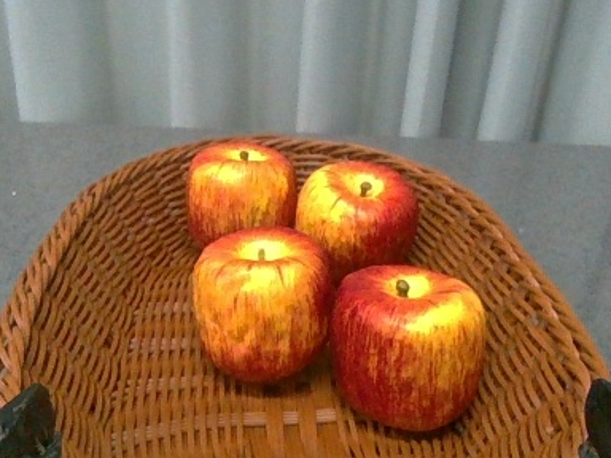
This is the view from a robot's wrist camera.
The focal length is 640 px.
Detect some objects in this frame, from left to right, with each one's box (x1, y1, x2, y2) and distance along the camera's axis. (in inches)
1. red apple: [186, 140, 298, 246]; 14.1 in
2. red apple: [193, 227, 333, 383]; 10.8 in
3. red apple: [296, 161, 418, 283]; 13.3 in
4. red apple: [329, 266, 487, 431]; 9.9 in

